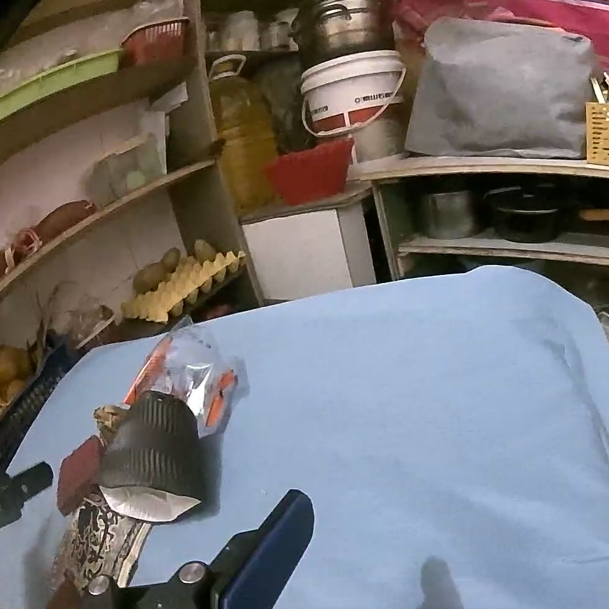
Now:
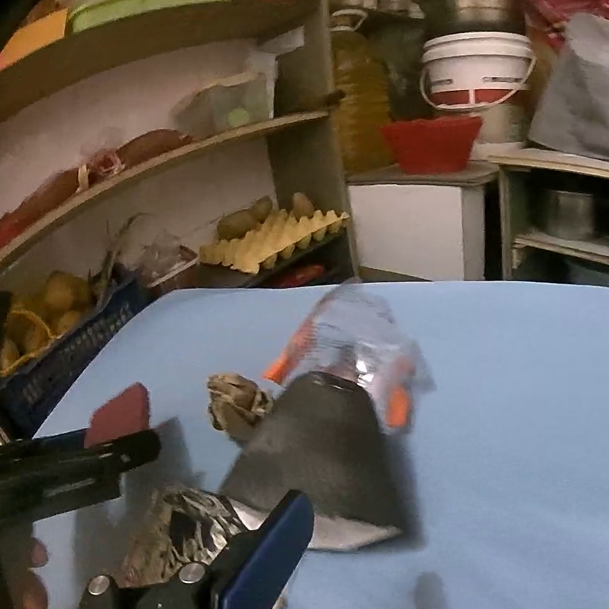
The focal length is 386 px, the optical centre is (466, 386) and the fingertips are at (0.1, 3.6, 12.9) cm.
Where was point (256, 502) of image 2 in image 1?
[109, 484]
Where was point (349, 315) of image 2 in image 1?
[180, 346]
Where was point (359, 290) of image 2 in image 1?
[191, 325]
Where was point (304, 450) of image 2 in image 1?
[137, 446]
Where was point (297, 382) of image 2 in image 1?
[138, 401]
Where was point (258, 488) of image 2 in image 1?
[110, 475]
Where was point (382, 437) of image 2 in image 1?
[198, 436]
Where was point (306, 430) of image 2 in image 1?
[138, 432]
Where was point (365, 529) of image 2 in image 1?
[181, 502]
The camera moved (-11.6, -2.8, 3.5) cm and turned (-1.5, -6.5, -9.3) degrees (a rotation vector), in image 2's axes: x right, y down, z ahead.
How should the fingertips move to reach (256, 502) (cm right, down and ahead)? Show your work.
Match in image 1: (109, 484)
Lens distortion: noticeable, but triangulation still works here
Corrected for the turn = (109, 484) rotated by (1.5, 6.5, 9.3) degrees = (175, 415)
Disparity in y = 415 - 502 = -87 px
Pixels from centre = 415 - 386 = 29 px
Depth = (focal length * move down - pixels from centre * move ahead) / disparity = (386 * (-2.8) - 29 * 3.5) / (-87) = (-1080.8 - 101.5) / (-87) = -1182.3 / (-87) = 13.6 cm
Right of the camera ~ -8.6 cm
Down from the camera ~ 4.8 cm
From the fingertips = (right, down, depth) - fingertips = (-8.6, 4.8, 13.6) - (0.1, 3.6, 12.9) = (-8.7, 1.2, 0.7) cm
Between the fingers? no
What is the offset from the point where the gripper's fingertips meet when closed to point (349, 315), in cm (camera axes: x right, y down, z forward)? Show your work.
Match in image 1: (180, 346)
Lens distortion: too large to triangulate
Depth ~ 22.3 cm
Right of the camera ~ -7.0 cm
Down from the camera ~ -4.3 cm
From the fingertips = (right, down, depth) - fingertips = (-7.0, -4.3, 22.3) - (0.1, 3.6, 12.9) = (-7.1, -7.9, 9.4) cm
Between the fingers? no
